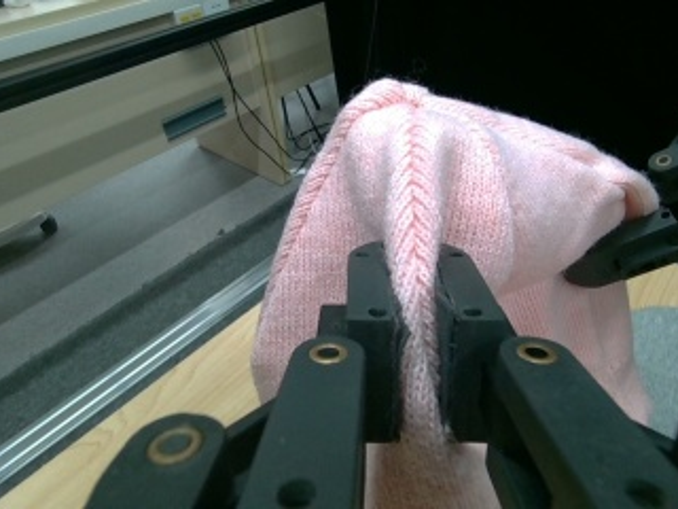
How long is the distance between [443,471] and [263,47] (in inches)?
61.08

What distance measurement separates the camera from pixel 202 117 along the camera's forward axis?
139.9 centimetres

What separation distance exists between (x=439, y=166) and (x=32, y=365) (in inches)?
55.31

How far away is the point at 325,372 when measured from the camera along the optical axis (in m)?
0.067

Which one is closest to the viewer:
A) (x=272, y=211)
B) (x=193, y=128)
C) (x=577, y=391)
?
(x=577, y=391)

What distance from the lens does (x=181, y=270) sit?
1432mm

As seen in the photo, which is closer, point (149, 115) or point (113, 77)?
point (113, 77)

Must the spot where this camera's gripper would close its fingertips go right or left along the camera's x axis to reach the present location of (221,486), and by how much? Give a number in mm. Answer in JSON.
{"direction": "left", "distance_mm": 29}

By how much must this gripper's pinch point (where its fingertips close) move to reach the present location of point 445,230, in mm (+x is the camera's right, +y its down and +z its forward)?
(13, -13, 8)

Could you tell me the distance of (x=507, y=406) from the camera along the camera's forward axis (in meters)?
0.066

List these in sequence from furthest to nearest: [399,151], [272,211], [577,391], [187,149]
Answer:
[187,149], [272,211], [399,151], [577,391]

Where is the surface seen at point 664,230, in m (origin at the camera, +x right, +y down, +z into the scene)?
(0.115, -0.009, 0.157)

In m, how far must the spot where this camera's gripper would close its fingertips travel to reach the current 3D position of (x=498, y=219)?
0.031

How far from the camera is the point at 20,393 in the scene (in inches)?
45.39

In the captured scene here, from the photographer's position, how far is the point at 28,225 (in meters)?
1.572

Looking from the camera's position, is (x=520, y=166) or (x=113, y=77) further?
(x=113, y=77)

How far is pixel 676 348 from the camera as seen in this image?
0.397 metres

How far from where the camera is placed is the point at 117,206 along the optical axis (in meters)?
1.721

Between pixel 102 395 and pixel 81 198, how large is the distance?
961 millimetres

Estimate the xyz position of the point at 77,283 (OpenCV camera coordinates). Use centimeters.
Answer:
(-80.2, 8.8, 143.2)

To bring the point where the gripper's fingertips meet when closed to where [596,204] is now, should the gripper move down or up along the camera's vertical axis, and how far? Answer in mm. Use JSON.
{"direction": "up", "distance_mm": 24}

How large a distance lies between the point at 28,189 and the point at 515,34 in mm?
1218

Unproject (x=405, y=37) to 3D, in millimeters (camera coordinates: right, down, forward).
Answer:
(180, -584, 1221)

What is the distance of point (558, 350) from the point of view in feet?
0.228

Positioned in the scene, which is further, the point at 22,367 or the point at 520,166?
the point at 22,367

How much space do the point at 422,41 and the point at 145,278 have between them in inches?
41.60

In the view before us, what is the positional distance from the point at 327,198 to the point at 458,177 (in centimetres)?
4.2
